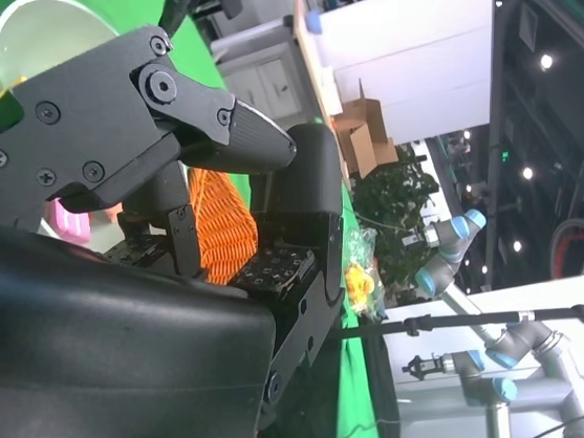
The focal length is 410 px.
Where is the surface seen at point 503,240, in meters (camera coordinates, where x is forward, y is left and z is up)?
(5.801, -3.001, -0.303)

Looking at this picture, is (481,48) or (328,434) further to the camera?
(481,48)

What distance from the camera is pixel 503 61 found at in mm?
4942

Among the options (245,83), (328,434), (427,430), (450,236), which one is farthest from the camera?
(245,83)

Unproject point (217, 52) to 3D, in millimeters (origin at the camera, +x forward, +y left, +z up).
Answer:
(2272, 420, 937)

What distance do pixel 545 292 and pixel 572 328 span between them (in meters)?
0.181

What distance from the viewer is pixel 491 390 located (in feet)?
4.321

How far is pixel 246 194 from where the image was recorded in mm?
775

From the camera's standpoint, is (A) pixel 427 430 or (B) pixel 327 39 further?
(B) pixel 327 39

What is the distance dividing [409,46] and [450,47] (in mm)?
258

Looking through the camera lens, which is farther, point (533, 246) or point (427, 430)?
point (533, 246)

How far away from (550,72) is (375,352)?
14.639 ft

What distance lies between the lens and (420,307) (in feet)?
6.346

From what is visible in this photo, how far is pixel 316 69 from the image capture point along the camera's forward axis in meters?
2.221

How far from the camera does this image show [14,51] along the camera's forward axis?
0.949 feet

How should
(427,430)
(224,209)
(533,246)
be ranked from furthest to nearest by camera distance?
(533,246) → (427,430) → (224,209)

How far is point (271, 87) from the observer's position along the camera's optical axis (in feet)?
7.806

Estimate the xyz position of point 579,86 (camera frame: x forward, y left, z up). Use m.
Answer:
(3.981, -2.812, 1.302)

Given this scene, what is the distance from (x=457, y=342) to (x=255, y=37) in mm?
1841

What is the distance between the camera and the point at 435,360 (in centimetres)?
143.1

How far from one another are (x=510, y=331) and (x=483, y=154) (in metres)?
4.621

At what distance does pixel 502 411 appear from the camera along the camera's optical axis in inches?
49.21

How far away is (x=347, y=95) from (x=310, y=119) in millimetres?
366
